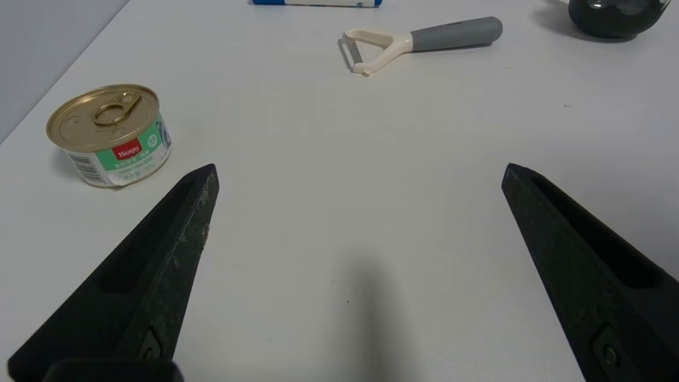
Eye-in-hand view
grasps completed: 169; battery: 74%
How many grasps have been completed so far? 169 grasps have been completed.
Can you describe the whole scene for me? A white surface fills most of the view, with a dark gripper jaw on each side and an empty area between them. A small tin with a gold-coloured pull-tab lid sits on the left, and a peeler with a grey handle lies towards the back. At the top edge are part of a blue and white object and part of a shiny dark rounded one.
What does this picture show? A robot gripper's two dark jaws reach over a white tabletop that has a small tin, a peeler and a couple of partly visible objects on it.
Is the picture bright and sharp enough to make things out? Yes, the light is soft and even, and the objects are reasonably clear.
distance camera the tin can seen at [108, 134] ~26.8 centimetres.
